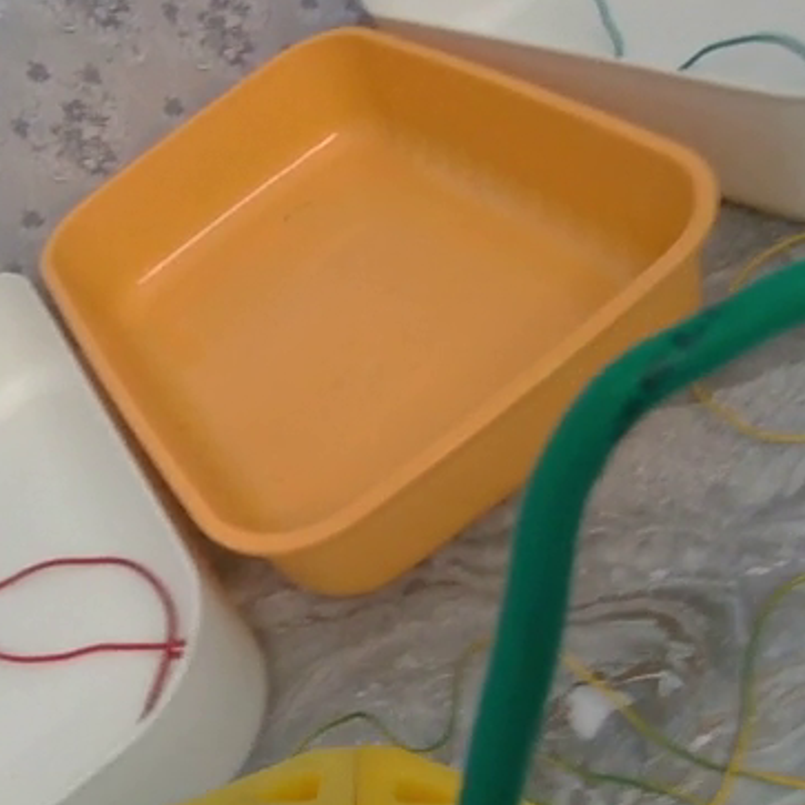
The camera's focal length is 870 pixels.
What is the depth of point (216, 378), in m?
0.492
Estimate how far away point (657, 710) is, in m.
0.297
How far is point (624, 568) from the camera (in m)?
0.333
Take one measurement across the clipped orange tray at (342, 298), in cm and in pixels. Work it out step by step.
True span ~ 24.8 cm
Edges: (149, 456), (604, 116)
Apparent span = sqrt((604 - 149)**2 + (456 - 116)**2) = 568 px
